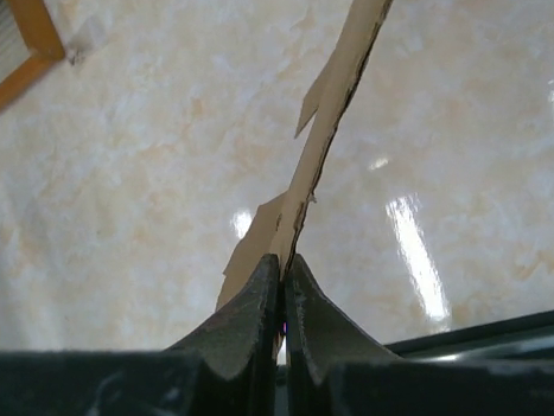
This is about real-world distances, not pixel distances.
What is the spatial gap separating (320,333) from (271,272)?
1.55 inches

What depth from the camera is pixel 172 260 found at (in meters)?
0.518

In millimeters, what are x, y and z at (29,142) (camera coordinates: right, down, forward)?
(-308, -81, 585)

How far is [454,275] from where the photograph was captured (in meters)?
0.393

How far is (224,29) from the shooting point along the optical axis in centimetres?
44.9

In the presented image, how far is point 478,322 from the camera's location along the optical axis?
0.390 meters

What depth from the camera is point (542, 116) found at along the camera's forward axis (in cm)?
34.7

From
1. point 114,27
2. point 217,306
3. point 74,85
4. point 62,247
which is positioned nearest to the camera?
point 217,306

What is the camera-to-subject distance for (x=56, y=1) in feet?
1.750

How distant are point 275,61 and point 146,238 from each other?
24.5cm

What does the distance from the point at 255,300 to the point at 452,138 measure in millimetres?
324

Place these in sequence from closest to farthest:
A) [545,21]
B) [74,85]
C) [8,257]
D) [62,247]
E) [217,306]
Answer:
[545,21] → [217,306] → [74,85] → [62,247] → [8,257]

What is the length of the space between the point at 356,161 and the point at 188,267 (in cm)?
22.0

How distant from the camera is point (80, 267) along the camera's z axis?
1.900 ft

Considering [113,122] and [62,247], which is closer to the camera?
[113,122]

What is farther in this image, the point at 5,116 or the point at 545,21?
the point at 5,116

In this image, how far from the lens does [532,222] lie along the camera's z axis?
36.1 centimetres

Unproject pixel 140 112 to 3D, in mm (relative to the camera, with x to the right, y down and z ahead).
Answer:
(-147, -104, 506)

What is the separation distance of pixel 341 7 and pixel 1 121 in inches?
18.06

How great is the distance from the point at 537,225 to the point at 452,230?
0.065 m

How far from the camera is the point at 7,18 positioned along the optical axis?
56.7 centimetres

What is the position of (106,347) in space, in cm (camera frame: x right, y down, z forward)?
(-20.9, 17.2, 58.1)
